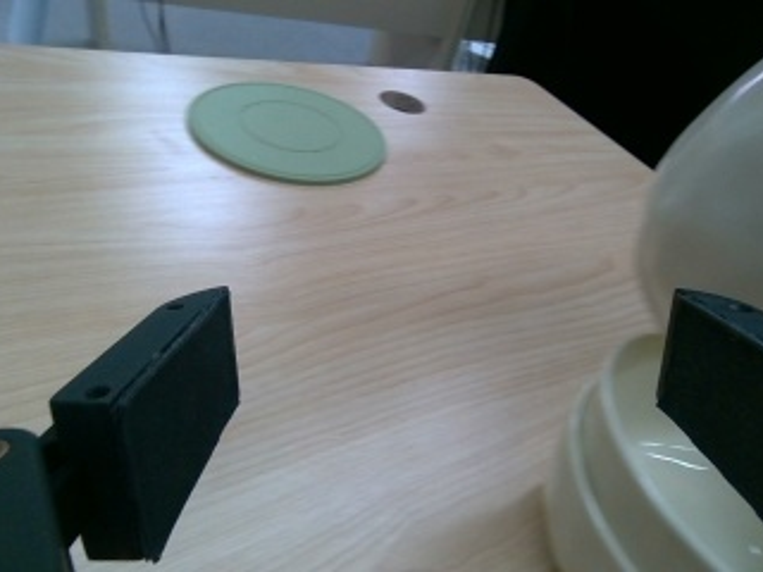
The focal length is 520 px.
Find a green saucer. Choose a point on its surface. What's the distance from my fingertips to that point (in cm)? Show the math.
Where the fingertips would meet: pixel (447, 320), depth ≈ 11.4 cm
Green saucer: pixel (275, 127), depth ≈ 41.5 cm
Forward = object depth − fingertip depth = 41.5 − 11.4 = 30.1 cm
Right of the fingertips ≈ -11.2 cm
Down from the fingertips ≈ -13.5 cm
Distance = √(forward² + right² + down²) = √(30.1² + (-11.2)² + (-13.5)²) = 34.8 cm
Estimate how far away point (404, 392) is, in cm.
26.7
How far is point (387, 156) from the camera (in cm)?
44.0
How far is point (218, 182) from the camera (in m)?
0.35
